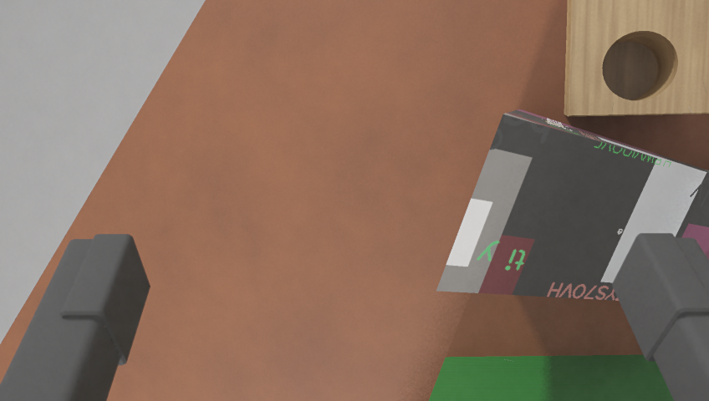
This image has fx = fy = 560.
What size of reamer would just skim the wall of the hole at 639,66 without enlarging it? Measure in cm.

about 2.7 cm

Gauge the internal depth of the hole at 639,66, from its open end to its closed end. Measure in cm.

about 4.3 cm

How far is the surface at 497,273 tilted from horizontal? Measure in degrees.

about 47°

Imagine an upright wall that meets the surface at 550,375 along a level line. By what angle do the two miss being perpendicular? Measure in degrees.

about 90°

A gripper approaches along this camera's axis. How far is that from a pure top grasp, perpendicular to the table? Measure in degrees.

about 21°

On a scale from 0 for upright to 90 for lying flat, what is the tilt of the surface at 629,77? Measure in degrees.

about 90°

